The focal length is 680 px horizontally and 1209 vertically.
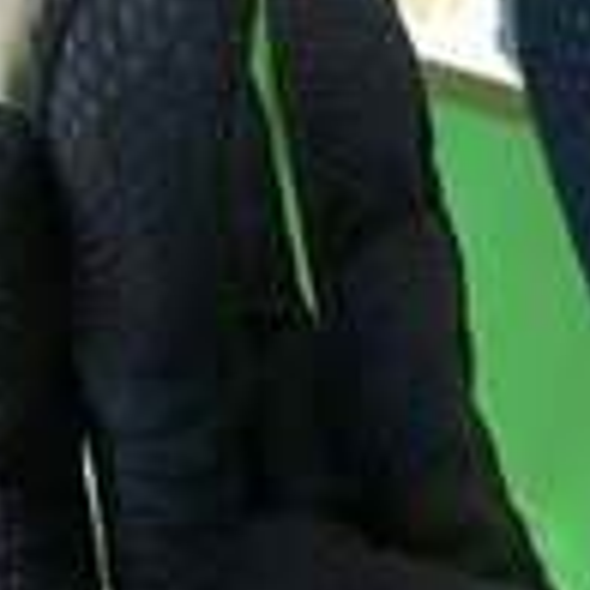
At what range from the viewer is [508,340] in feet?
2.50

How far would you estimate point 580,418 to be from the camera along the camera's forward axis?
73.9cm

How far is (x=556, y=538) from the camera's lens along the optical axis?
0.74 meters

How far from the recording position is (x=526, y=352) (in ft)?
2.49

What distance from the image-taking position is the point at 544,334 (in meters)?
0.75

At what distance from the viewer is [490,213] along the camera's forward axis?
0.77m

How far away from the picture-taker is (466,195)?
77.5cm

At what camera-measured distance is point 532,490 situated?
752 mm
